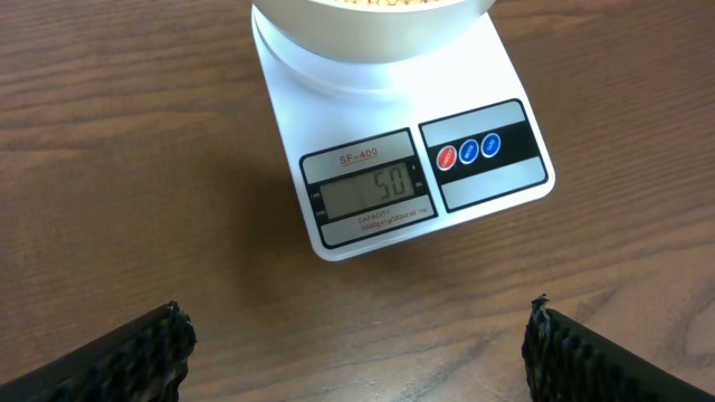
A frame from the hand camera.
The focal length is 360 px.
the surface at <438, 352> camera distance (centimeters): 20.3
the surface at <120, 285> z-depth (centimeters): 20.5
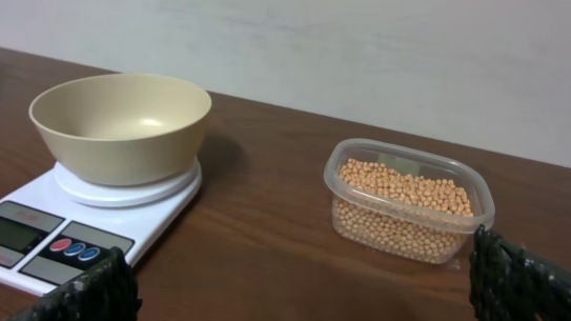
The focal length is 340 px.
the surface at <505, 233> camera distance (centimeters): 39.1
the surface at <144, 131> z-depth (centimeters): 41.8
